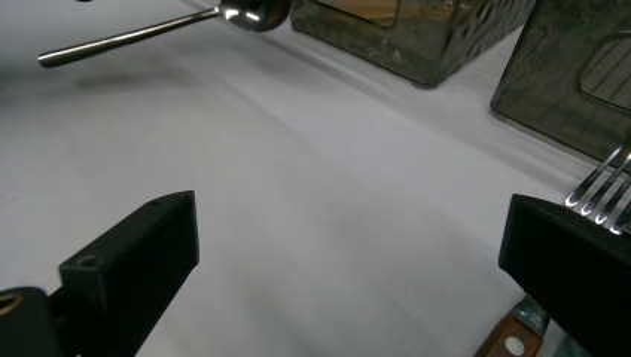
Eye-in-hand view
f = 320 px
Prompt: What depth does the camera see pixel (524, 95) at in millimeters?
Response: 178 millimeters.

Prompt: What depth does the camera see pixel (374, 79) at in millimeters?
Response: 230 millimeters.

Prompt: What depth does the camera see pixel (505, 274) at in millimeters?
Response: 133 millimeters.

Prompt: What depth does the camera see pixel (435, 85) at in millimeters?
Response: 218 millimeters.

